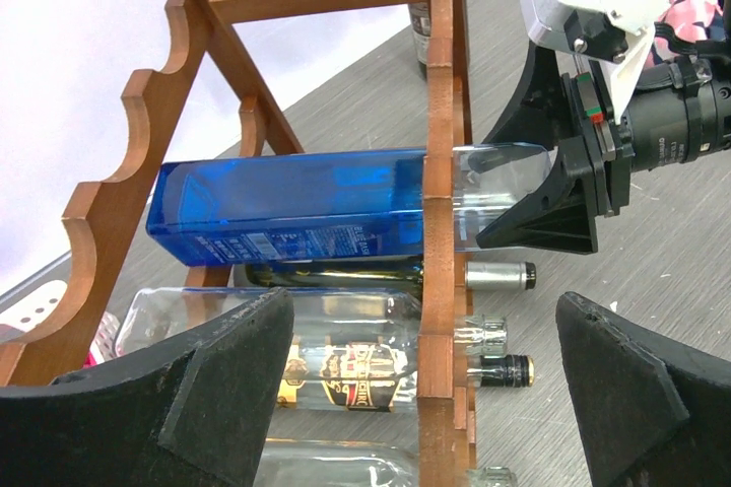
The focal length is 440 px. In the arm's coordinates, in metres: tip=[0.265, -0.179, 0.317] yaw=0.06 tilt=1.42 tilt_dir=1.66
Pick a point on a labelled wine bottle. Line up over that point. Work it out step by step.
Labelled wine bottle: at (321, 464)
Spot straight below the gripper: (436, 336)
Gap right in the image ~ -0.078 m
Gap up in the image ~ -0.040 m
Image right, in the arm's axes = (cos(yaw), sin(yaw)) = (cos(0.06), sin(0.06)) = (0.998, 0.060)
Image up, in the arm's axes = (-sin(yaw), cos(yaw)) = (-0.060, 0.998)
Move = gap right * image right + gap up * image up = -0.078 * (0.998, 0.060) + (-0.040) * (-0.060, 0.998) = (-0.075, -0.045) m
Goal = tip + move = (0.265, -0.179) + (-0.075, -0.045) = (0.190, -0.224) m
Length of the move = sqrt((-0.075)**2 + (-0.045)**2) = 0.087 m
Lined up before moving (within 0.02 m)? 0.087 >= 0.02, so no
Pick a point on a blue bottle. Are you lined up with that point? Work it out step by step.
Blue bottle: at (255, 210)
Spot straight below the gripper: (436, 336)
Gap right in the image ~ -0.127 m
Gap up in the image ~ 0.109 m
Image right, in the arm's axes = (cos(yaw), sin(yaw)) = (cos(0.06), sin(0.06)) = (0.998, 0.060)
Image up, in the arm's axes = (-sin(yaw), cos(yaw)) = (-0.060, 0.998)
Move = gap right * image right + gap up * image up = -0.127 * (0.998, 0.060) + 0.109 * (-0.060, 0.998) = (-0.133, 0.101) m
Goal = tip + move = (0.265, -0.179) + (-0.133, 0.101) = (0.132, -0.078) m
Length of the move = sqrt((-0.133)**2 + 0.101**2) = 0.167 m
Lined up (within 0.02 m)? 0.167 >= 0.02, so no
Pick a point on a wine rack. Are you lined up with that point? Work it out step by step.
Wine rack: at (46, 352)
Spot straight below the gripper: (436, 336)
Gap right in the image ~ -0.198 m
Gap up in the image ~ 0.004 m
Image right, in the arm's axes = (cos(yaw), sin(yaw)) = (cos(0.06), sin(0.06)) = (0.998, 0.060)
Image up, in the arm's axes = (-sin(yaw), cos(yaw)) = (-0.060, 0.998)
Move = gap right * image right + gap up * image up = -0.198 * (0.998, 0.060) + 0.004 * (-0.060, 0.998) = (-0.198, -0.008) m
Goal = tip + move = (0.265, -0.179) + (-0.198, -0.008) = (0.067, -0.187) m
Length of the move = sqrt((-0.198)**2 + (-0.008)**2) = 0.198 m
Lined up (within 0.02 m)? 0.198 >= 0.02, so no
